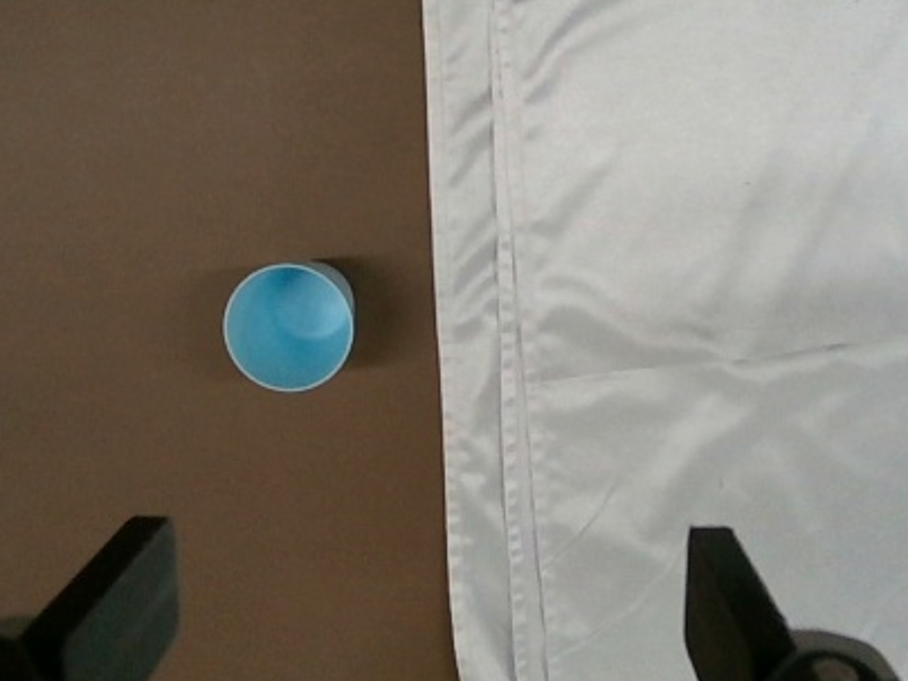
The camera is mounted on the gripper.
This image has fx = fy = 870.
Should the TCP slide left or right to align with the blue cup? left
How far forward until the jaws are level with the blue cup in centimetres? 42.2
